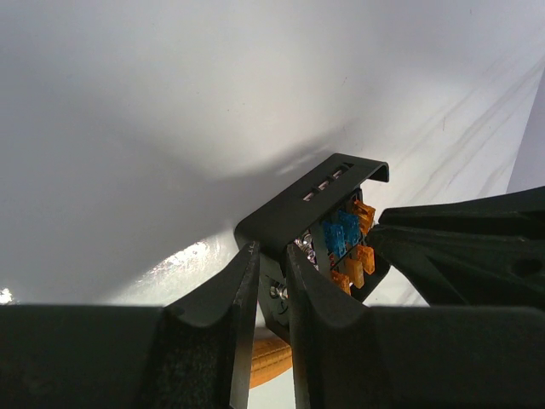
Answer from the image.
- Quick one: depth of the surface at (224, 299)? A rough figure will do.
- 8cm
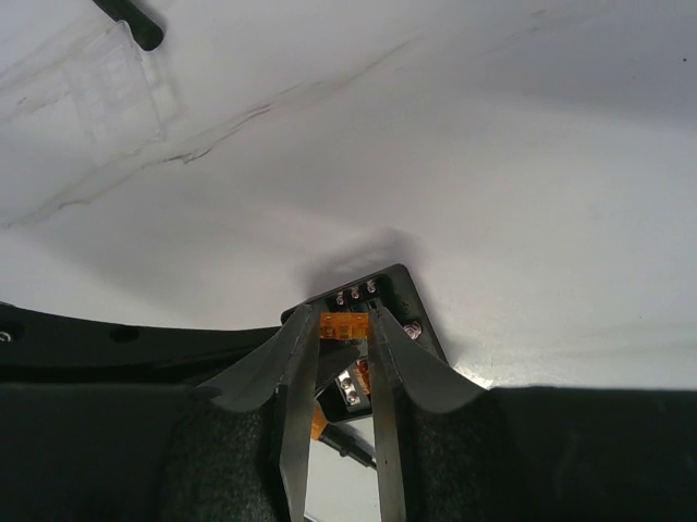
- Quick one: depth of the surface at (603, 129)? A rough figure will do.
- 22cm
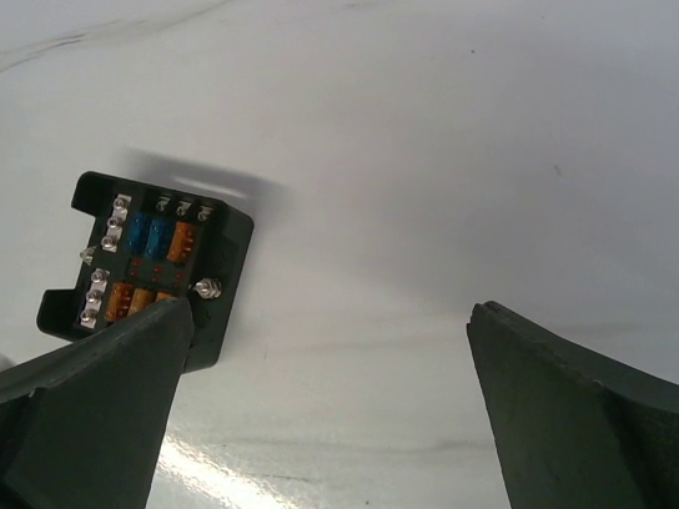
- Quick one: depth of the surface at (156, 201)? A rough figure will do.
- 26cm
